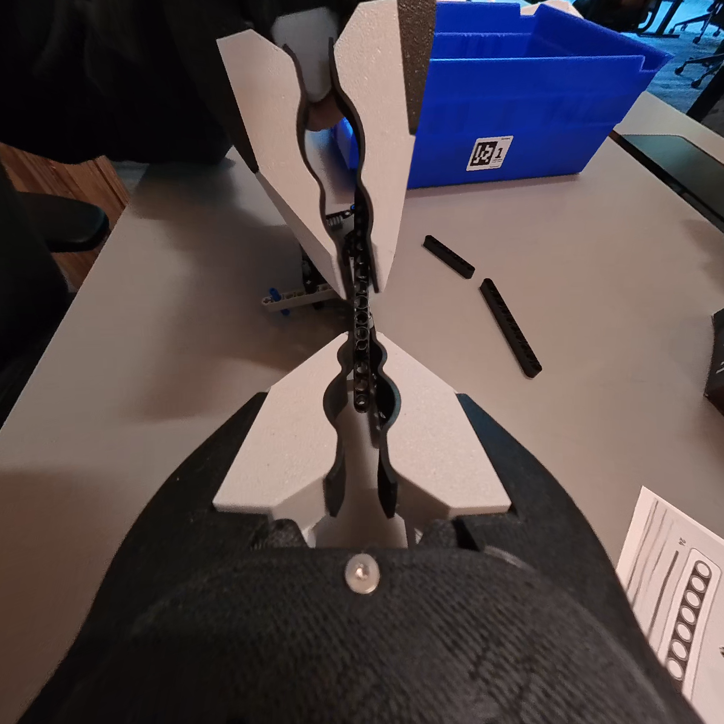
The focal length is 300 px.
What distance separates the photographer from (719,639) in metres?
0.132

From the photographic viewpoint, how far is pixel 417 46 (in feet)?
0.363

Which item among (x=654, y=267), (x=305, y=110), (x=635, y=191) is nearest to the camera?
(x=305, y=110)

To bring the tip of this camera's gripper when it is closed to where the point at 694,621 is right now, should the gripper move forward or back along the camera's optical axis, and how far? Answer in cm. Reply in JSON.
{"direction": "back", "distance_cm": 1.8}

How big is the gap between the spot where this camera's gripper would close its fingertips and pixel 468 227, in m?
0.205

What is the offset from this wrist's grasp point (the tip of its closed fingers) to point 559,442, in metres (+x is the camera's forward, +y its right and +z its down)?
(0.025, 0.116, 0.062)

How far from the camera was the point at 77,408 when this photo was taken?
0.175 metres

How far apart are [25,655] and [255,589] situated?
6.20 inches

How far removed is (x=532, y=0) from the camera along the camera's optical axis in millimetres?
2695

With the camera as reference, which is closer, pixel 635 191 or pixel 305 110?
pixel 305 110

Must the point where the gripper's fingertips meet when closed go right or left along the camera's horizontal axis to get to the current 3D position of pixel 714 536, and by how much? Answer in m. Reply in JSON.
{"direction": "right", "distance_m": 0.179}

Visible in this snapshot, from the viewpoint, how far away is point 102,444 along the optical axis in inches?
6.49

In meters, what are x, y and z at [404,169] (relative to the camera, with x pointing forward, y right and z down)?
(0.126, 0.018, -0.079)

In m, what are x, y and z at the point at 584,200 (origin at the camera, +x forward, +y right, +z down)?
(0.326, 0.239, -0.174)

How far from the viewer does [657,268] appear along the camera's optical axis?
0.269 metres

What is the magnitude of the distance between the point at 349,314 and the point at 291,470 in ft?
0.539

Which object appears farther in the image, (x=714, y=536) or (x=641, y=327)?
(x=641, y=327)

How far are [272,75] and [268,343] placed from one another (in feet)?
0.447

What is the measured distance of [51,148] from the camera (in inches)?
10.82

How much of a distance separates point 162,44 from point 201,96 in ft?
0.516

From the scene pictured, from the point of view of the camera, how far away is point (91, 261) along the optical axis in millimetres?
758

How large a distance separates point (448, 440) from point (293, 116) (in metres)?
0.130

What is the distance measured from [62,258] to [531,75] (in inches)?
39.21

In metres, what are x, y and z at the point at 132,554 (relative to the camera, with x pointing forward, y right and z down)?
(0.055, -0.042, 0.035)

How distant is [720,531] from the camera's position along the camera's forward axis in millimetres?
156

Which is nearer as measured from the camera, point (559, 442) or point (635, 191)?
point (559, 442)

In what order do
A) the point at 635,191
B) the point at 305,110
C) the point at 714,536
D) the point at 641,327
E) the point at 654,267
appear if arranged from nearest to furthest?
the point at 305,110, the point at 714,536, the point at 641,327, the point at 654,267, the point at 635,191
